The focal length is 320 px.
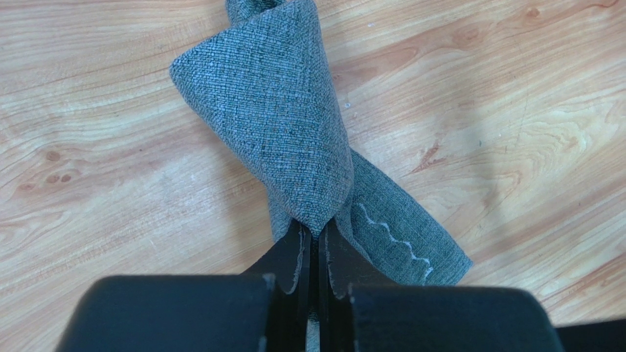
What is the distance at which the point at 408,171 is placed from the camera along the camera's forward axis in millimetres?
189

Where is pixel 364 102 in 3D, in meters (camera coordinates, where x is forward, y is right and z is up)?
(0.177, 0.026, 0.043)

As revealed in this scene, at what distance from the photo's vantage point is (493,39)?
190mm

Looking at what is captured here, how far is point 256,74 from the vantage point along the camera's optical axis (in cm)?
12.1

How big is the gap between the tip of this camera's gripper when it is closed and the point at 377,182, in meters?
0.050

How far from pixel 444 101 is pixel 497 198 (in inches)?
2.95

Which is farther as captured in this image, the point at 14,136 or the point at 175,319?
the point at 14,136

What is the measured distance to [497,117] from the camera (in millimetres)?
198

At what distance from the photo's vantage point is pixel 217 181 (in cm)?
16.5

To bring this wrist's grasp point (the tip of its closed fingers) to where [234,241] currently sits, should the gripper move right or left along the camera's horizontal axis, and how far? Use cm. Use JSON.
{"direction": "left", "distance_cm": 4.4}

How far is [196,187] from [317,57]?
89 millimetres

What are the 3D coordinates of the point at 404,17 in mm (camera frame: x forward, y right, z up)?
(176, 48, 90)

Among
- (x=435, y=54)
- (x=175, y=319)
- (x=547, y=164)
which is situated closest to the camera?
(x=175, y=319)

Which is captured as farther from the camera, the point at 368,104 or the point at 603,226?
the point at 603,226

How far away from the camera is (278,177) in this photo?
12.2 cm

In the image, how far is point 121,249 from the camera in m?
0.159

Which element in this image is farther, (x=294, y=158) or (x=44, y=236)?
(x=44, y=236)

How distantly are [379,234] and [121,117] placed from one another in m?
0.148

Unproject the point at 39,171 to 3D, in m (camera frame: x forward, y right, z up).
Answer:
(0.146, -0.129, 0.004)

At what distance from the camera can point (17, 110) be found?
141 millimetres

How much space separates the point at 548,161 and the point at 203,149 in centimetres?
22.1

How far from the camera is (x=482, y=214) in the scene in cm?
20.6

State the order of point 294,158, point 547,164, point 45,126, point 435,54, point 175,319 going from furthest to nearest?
point 547,164 > point 435,54 > point 45,126 > point 294,158 > point 175,319

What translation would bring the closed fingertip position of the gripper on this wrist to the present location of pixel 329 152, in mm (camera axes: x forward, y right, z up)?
(-20, 6, 30)

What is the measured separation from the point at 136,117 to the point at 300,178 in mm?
91

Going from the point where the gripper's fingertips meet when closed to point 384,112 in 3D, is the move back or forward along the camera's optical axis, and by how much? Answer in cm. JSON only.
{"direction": "forward", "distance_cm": 3.1}

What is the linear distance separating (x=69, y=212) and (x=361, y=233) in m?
0.148
